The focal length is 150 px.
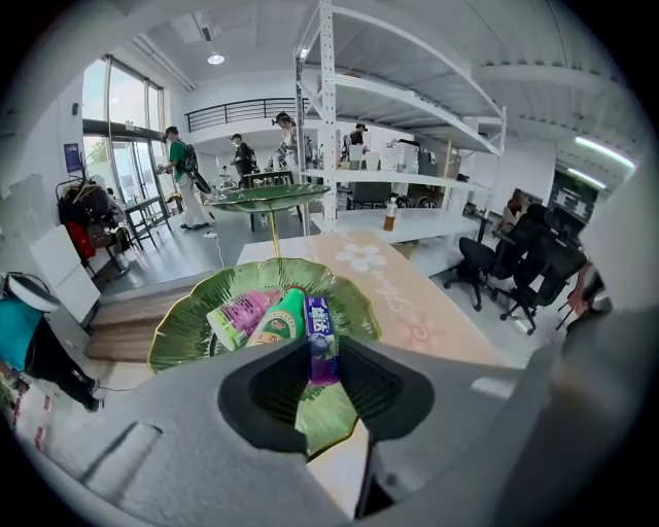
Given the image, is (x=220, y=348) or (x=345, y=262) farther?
(x=345, y=262)

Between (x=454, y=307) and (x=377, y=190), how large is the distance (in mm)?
1439

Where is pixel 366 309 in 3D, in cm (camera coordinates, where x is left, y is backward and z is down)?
(-3.7, -13.6, 4.4)

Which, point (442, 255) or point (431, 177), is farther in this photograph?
point (442, 255)

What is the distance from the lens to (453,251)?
1.704m

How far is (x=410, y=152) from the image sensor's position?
2.977 feet

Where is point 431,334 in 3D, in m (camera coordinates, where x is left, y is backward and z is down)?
(-0.231, -0.282, 0.160)

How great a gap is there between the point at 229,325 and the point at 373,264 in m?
0.468

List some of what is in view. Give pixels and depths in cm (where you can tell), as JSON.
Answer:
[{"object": "pink packet", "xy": [238, 315], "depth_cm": 11.1}, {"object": "purple stick packet", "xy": [321, 346], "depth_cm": 10.4}, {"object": "green tube", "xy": [277, 319], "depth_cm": 11.0}, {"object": "dish", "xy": [185, 327]}]

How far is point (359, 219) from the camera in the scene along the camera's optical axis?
45.74 inches

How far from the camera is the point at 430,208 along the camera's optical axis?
1782 millimetres

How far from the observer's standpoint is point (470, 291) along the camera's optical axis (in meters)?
1.340

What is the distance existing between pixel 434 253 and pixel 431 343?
5.854ft

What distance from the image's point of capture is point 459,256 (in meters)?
1.608

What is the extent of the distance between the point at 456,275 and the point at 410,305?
1.801 metres

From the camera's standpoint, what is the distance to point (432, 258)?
1566 mm

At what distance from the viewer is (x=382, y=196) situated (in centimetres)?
152.2

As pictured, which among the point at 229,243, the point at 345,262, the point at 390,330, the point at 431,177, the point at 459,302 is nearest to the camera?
the point at 390,330
